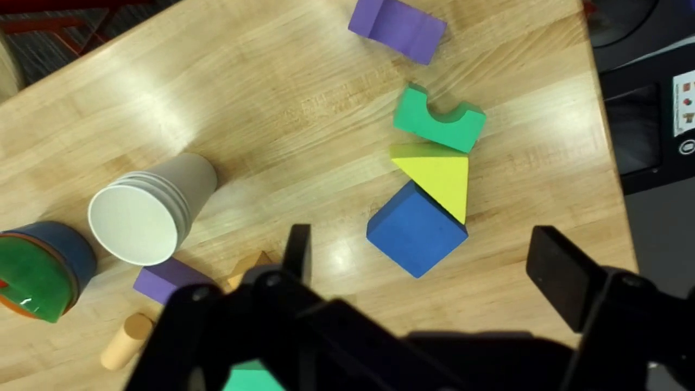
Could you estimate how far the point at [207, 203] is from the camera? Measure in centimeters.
46.0 cm
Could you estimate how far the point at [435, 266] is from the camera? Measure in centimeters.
46.6 cm
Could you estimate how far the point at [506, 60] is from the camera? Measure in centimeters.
36.4 cm
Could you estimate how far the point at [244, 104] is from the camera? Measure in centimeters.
40.8 cm
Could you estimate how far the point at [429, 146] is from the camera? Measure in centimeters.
38.8 cm
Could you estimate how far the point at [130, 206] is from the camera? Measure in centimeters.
33.4 cm
